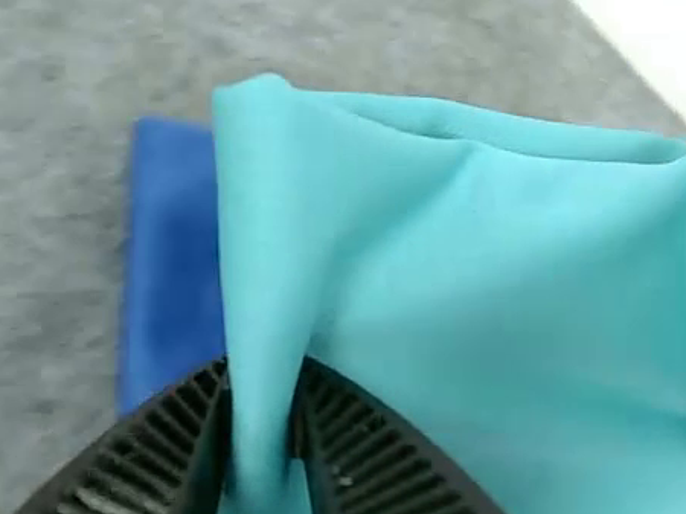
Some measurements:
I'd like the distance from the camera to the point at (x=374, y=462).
98 millimeters

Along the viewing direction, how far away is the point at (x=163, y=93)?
271 millimeters

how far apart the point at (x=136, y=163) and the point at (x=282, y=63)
92 millimeters

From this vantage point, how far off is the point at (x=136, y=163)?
242 millimeters

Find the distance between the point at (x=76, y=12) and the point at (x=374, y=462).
238 millimeters

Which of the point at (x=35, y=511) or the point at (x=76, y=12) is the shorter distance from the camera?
The point at (x=35, y=511)

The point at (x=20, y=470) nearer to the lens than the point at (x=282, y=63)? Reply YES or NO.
YES

